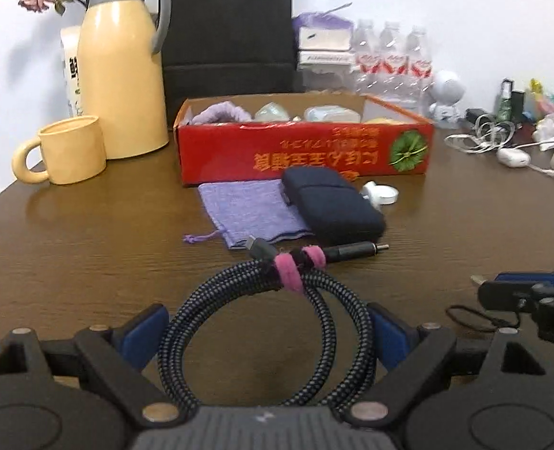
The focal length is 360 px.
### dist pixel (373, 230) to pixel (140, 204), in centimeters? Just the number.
24.4

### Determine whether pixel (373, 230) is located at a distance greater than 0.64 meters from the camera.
no

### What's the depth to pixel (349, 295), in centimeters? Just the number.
14.5

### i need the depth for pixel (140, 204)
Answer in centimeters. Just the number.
36.9

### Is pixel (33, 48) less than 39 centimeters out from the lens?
no

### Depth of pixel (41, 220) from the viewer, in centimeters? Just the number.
33.9

